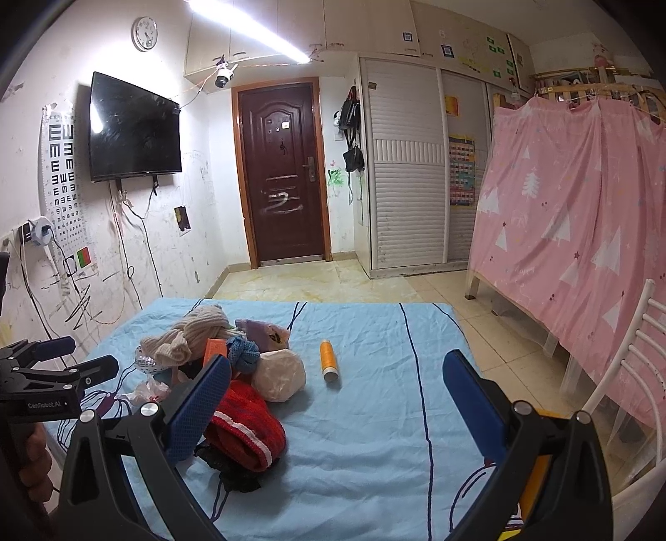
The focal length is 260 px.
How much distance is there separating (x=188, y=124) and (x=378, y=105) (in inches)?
62.61

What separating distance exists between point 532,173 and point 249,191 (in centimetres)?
248.0

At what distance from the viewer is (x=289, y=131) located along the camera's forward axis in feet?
7.328

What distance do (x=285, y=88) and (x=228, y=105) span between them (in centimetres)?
60.3

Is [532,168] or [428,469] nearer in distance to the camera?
[428,469]

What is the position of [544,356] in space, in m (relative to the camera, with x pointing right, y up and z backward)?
(1.267, -0.438, -1.112)

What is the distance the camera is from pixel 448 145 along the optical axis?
1.857 meters

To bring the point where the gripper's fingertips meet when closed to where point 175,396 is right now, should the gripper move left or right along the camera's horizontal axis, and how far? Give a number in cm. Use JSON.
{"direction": "left", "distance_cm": 5.8}

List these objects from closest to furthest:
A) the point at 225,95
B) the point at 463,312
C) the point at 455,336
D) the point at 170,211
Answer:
the point at 455,336, the point at 170,211, the point at 463,312, the point at 225,95

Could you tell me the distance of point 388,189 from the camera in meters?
1.986

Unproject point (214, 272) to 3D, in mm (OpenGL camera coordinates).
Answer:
(-1170, 110, -2303)

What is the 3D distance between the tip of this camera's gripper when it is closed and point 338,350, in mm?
184

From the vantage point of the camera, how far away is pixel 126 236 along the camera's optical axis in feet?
3.191

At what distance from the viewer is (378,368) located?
27.4 centimetres

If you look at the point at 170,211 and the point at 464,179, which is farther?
the point at 464,179

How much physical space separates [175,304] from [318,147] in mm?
2344

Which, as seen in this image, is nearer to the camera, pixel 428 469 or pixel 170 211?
pixel 428 469

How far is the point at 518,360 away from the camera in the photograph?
3.762 ft

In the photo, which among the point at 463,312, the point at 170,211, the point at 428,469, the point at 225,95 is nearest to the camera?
the point at 428,469

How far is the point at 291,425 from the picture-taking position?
20.6cm

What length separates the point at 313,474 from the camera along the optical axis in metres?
0.157

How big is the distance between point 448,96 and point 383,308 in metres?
2.390

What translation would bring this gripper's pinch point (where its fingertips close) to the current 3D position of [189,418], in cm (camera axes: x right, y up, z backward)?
(-5.1, -1.0, 6.1)

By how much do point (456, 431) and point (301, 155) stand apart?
2.644 metres

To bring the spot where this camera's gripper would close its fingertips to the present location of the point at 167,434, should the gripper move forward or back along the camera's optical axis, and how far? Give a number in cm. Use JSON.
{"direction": "back", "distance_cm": 7.3}

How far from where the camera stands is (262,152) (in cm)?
228.6

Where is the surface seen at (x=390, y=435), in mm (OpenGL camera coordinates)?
(48, -132, -190)
